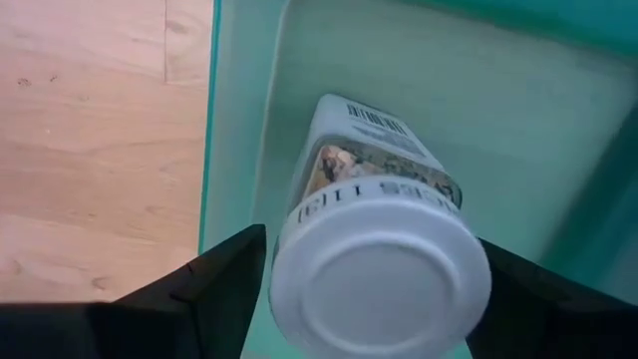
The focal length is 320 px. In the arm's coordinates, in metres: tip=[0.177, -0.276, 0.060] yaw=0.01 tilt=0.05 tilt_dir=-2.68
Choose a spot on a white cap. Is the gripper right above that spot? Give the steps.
White cap: pixel (379, 279)
Where the gripper would land: (352, 235)
Offset right in the picture ≈ 0.003 m
Offset up in the picture ≈ 0.015 m (measured in the arm's xy plane; from this camera angle, the point appears below the landing spot)
Picture right, in the arm's axes = (cos(yaw), sin(yaw)) = (cos(0.01), sin(0.01)) = (1.000, 0.010)
Picture up, in the arm's axes = (-sin(yaw), cos(yaw)) = (-0.010, 1.000)
Move = offset right × picture right + offset up × picture up = 0.003 × (1.000, 0.010) + 0.015 × (-0.010, 1.000) = (0.003, 0.015) m
New position = tip + move = (0.177, -0.276) + (0.003, 0.015) = (0.180, -0.261) m
Length of the move = √(0.003² + 0.015²) = 0.015 m
Lined up (within 0.02 m)? 0.015 < 0.02, so yes
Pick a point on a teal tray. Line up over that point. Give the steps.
Teal tray: pixel (239, 150)
Where the gripper would land: (352, 235)
Offset right in the picture ≈ -0.056 m
Offset up in the picture ≈ 0.011 m
Picture right, in the arm's axes = (cos(yaw), sin(yaw)) = (cos(0.01), sin(0.01)) = (1.000, 0.010)
Picture up, in the arm's axes = (-sin(yaw), cos(yaw)) = (-0.010, 1.000)
Move = offset right × picture right + offset up × picture up = -0.056 × (1.000, 0.010) + 0.011 × (-0.010, 1.000) = (-0.056, 0.010) m
New position = tip + move = (0.177, -0.276) + (-0.056, 0.010) = (0.121, -0.266) m
Length of the move = √((-0.056)² + 0.010²) = 0.057 m
Lined up before the move (within 0.02 m)? 0.057 ≥ 0.02, so no
